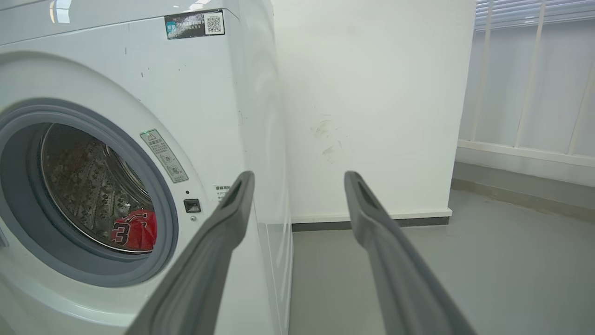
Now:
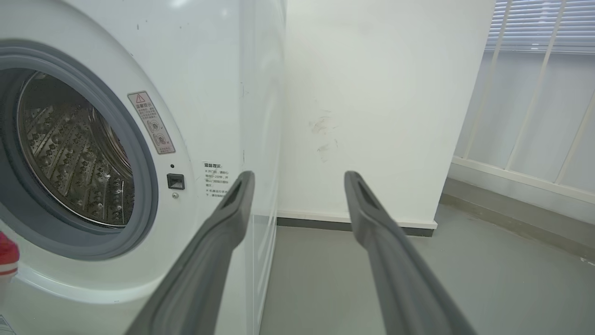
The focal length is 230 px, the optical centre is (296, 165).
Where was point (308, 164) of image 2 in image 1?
[315, 168]
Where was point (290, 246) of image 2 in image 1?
[308, 250]
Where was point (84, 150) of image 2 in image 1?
[103, 184]
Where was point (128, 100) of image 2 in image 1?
[140, 139]
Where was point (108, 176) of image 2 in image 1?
[128, 205]
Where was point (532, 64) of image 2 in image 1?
[526, 38]
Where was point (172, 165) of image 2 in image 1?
[187, 192]
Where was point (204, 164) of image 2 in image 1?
[215, 188]
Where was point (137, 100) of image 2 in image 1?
[149, 138]
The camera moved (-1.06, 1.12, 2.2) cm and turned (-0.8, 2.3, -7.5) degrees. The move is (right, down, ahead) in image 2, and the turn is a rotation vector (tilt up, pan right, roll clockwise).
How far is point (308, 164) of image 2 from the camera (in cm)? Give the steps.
In image 1: (315, 168)
Lens distortion: small
Corrected for the turn = (315, 168) rotated by (0.8, -2.3, 7.5) degrees = (305, 167)
Disparity in x = 305 - 308 = -3 px, too small to triangulate
Depth ≈ 93.9 cm
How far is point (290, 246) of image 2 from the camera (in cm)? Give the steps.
In image 1: (308, 250)
Lens distortion: small
Corrected for the turn = (308, 250) rotated by (0.8, -2.3, 7.5) degrees = (288, 247)
Disparity in x = 288 - 290 = -2 px, too small to triangulate
Depth ≈ 91.2 cm
